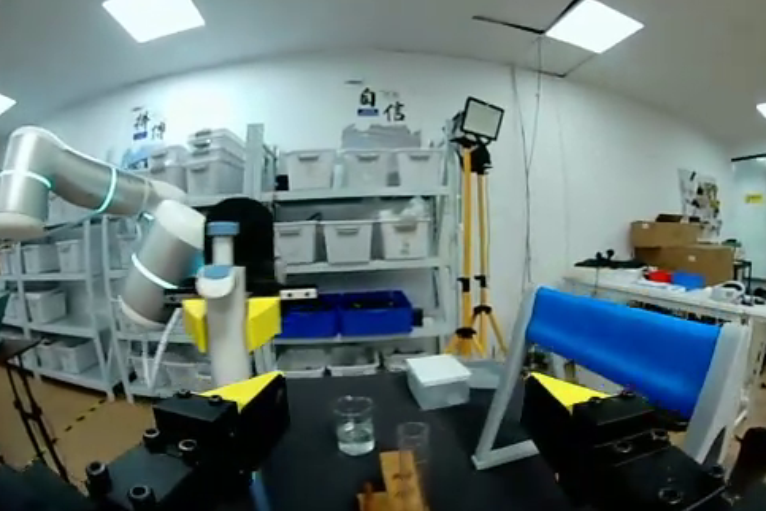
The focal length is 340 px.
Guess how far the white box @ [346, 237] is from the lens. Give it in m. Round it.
1.8 m

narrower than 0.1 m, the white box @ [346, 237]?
No

